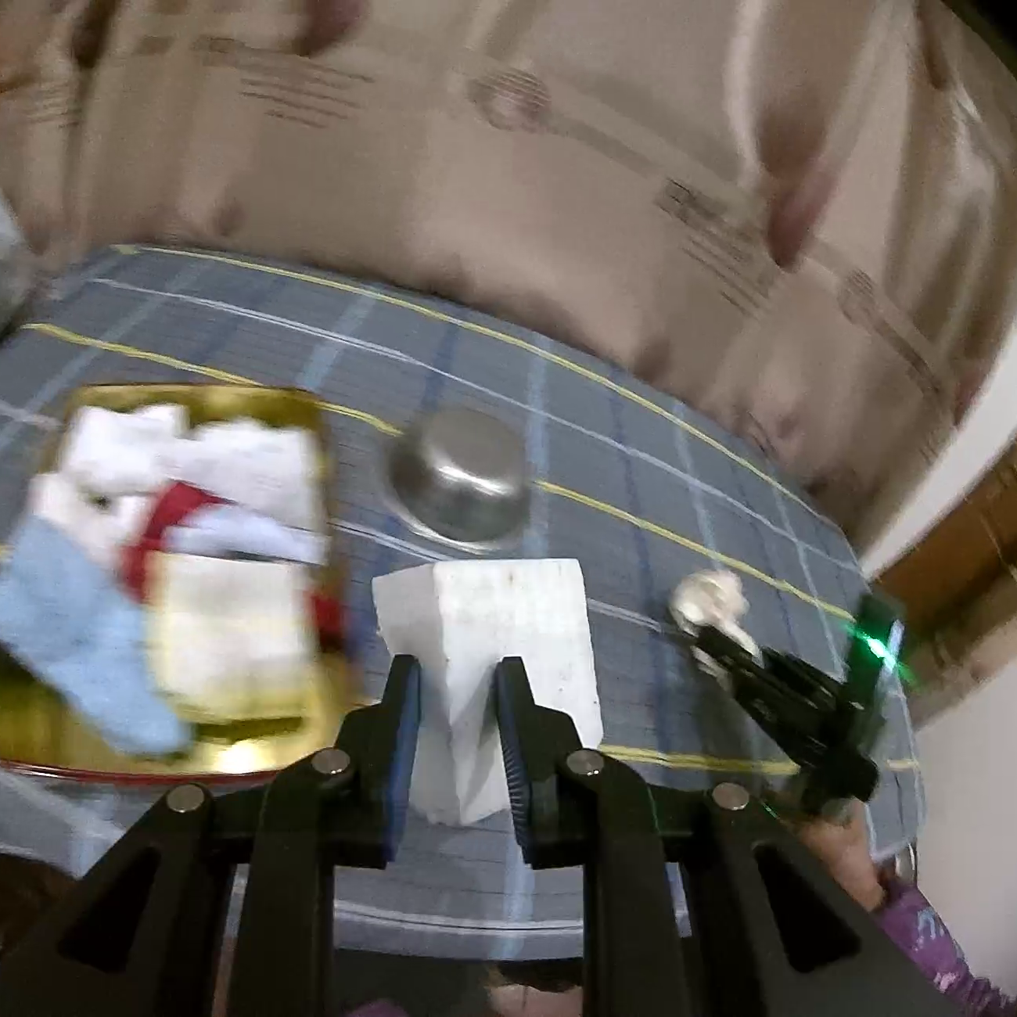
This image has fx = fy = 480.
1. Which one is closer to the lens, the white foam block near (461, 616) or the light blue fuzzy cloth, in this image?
the white foam block
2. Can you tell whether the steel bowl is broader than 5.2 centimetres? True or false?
true
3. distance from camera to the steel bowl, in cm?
31.8 centimetres
